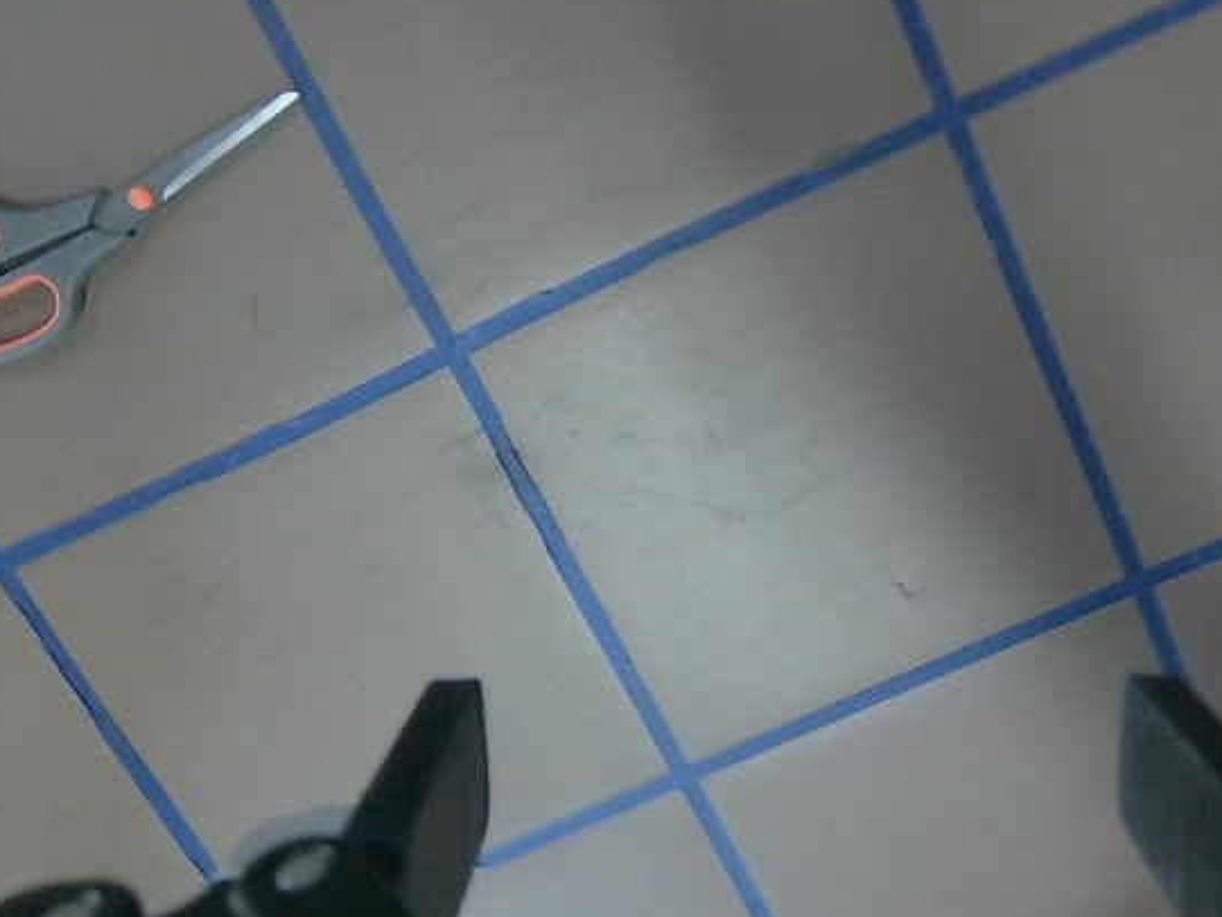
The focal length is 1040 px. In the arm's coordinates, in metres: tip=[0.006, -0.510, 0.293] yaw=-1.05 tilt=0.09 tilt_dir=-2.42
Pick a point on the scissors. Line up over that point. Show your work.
Scissors: at (44, 249)
Where the gripper would land: (731, 403)
Error right in the image ≈ -0.288 m
Error up in the image ≈ 0.068 m
Image right, in the arm's axes = (cos(yaw), sin(yaw)) = (cos(-1.05), sin(-1.05)) = (0.498, -0.867)
Image up, in the arm's axes = (-sin(yaw), cos(yaw)) = (0.867, 0.498)
Move = error right * image right + error up * image up = -0.288 * (0.498, -0.867) + 0.068 * (0.867, 0.498) = (-0.084, 0.284) m
Target = tip + move = (0.006, -0.510) + (-0.084, 0.284) = (-0.078, -0.226) m
Distance to move = sqrt((-0.084)^2 + 0.284^2) = 0.296 m
Already lined up (within 0.02 m)? 0.296 >= 0.02, so no
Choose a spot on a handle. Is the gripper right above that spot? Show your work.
Handle: at (35, 301)
Where the gripper would land: (731, 403)
Error right in the image ≈ -0.293 m
Error up in the image ≈ 0.047 m
Image right, in the arm's axes = (cos(yaw), sin(yaw)) = (cos(-1.05), sin(-1.05)) = (0.498, -0.867)
Image up, in the arm's axes = (-sin(yaw), cos(yaw)) = (0.867, 0.498)
Move = error right * image right + error up * image up = -0.293 * (0.498, -0.867) + 0.047 * (0.867, 0.498) = (-0.105, 0.277) m
Target = tip + move = (0.006, -0.510) + (-0.105, 0.277) = (-0.099, -0.233) m
Distance to move = sqrt((-0.105)^2 + 0.277^2) = 0.296 m
Lined up (within 0.02 m)? 0.296 >= 0.02, so no
